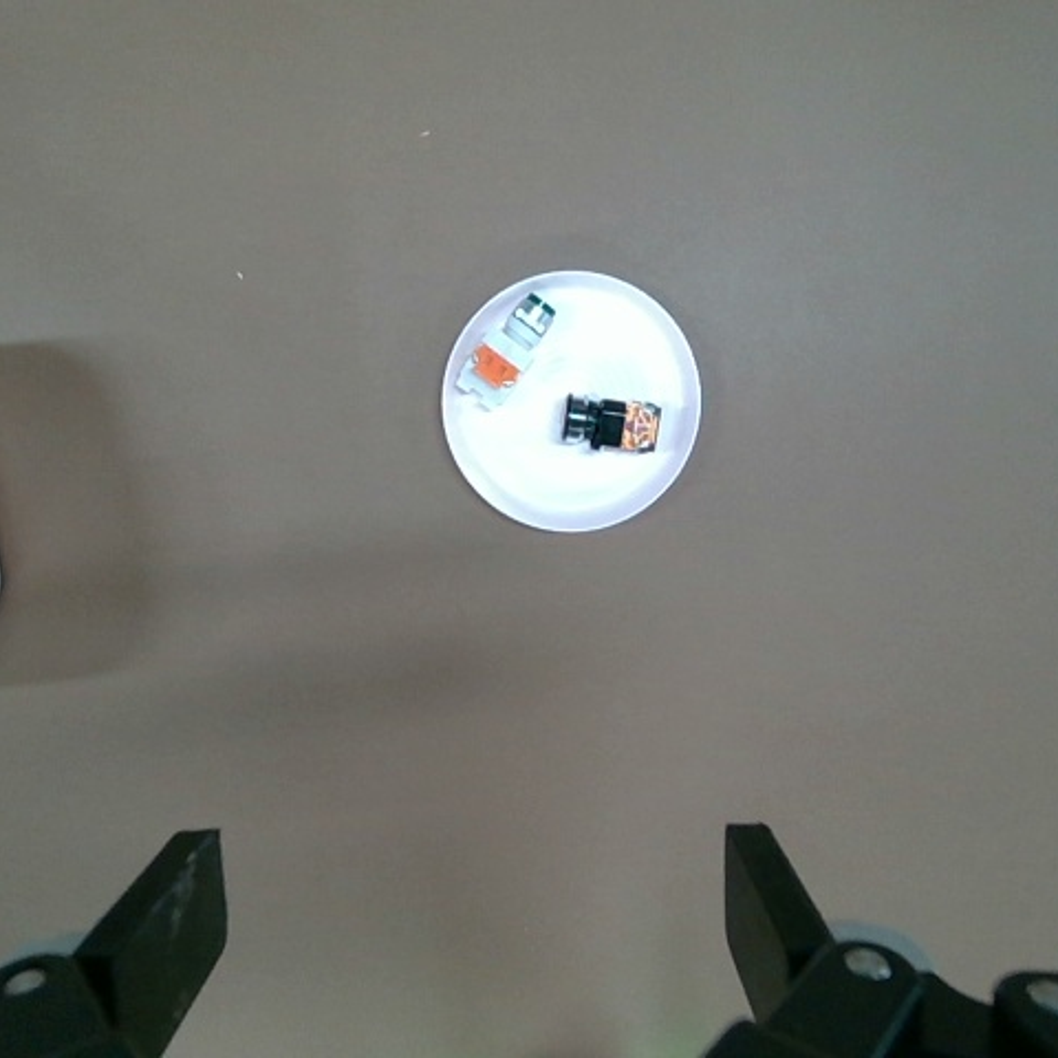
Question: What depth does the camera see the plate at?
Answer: 616 mm

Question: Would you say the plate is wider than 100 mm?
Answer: yep

